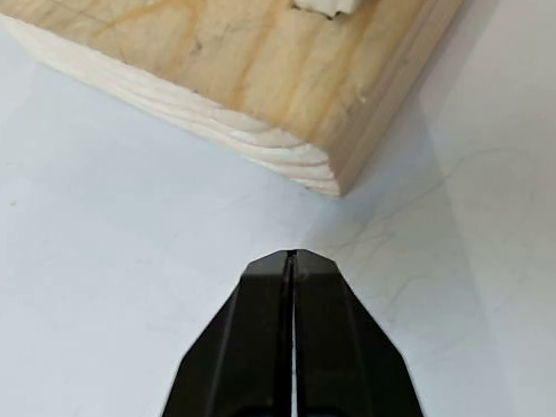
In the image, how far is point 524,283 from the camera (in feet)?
0.332

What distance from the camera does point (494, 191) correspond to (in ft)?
0.369

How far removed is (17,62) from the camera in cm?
16.7

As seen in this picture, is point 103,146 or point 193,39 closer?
point 193,39

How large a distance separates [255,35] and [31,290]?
0.374 ft

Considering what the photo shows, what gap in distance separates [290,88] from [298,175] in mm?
27

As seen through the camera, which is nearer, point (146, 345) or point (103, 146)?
point (146, 345)

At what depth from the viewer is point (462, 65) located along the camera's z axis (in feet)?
0.432

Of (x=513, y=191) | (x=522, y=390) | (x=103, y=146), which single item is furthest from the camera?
(x=103, y=146)

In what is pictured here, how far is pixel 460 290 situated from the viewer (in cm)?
10.3

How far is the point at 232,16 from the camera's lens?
11.7 centimetres

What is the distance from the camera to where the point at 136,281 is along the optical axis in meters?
0.117

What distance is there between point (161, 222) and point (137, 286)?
23mm

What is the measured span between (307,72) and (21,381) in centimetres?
13.2

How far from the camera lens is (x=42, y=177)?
0.139m

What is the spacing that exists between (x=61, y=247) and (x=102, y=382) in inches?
1.98

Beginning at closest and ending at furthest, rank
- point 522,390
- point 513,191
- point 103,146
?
1. point 522,390
2. point 513,191
3. point 103,146

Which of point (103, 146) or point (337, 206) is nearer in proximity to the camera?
point (337, 206)

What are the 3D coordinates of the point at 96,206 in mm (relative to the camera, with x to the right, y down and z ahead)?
(-67, -1, 130)

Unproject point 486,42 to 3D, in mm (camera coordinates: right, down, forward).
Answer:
(79, -62, 134)

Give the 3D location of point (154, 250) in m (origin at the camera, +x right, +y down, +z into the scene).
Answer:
(-0.043, 0.015, 0.120)

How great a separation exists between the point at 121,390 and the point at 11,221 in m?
0.078

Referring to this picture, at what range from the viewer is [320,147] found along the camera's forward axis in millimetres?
93
